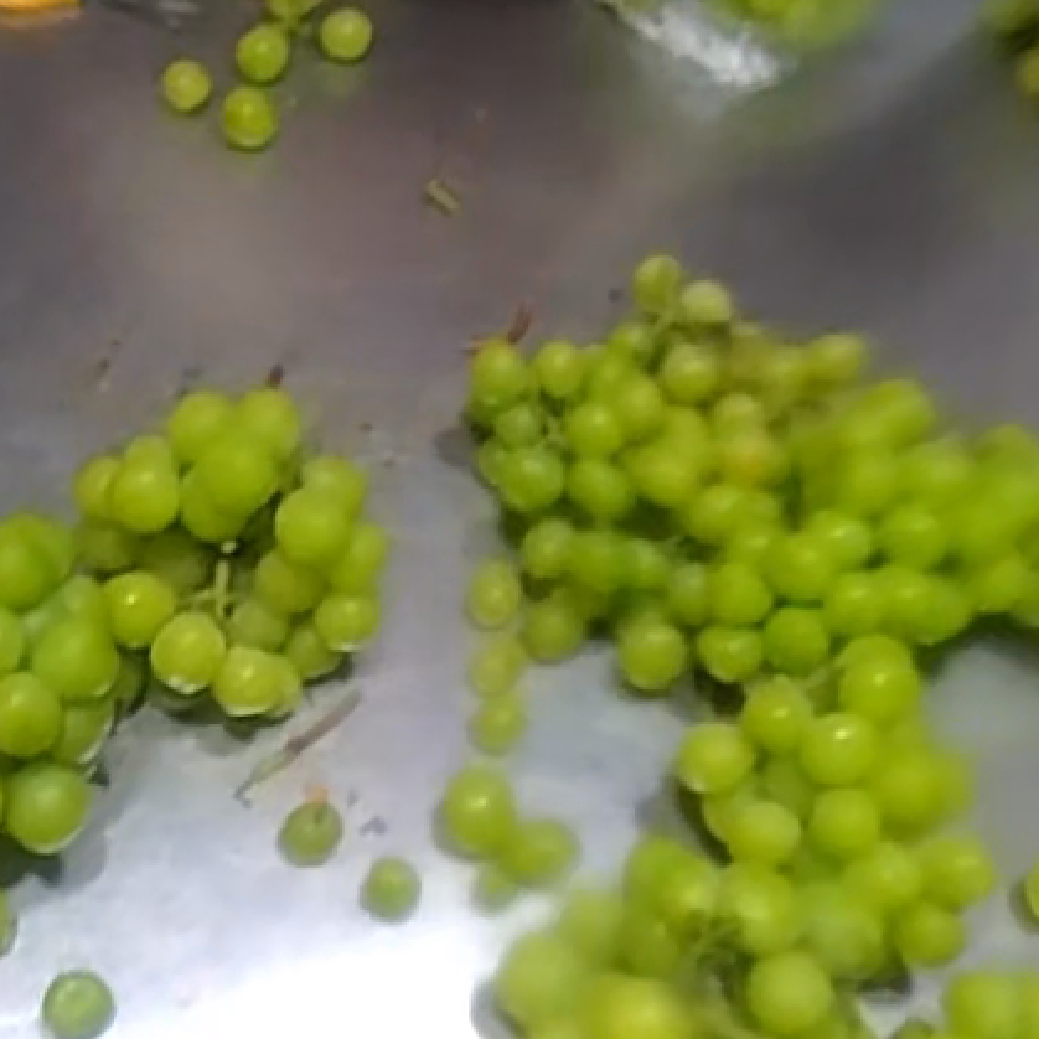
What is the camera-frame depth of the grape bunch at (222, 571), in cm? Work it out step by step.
Edge pixels: (139, 436), (336, 673)
Real size parallel to the image plane ≈ 11.7 cm
Size in pixels = √((336 - 139)² + (673 - 436)²) = 308 px
Focal length ≈ 1460 px
Depth = focal length × real size / size in pixels = 1460 × 11.7 / 308 = 55.5 cm
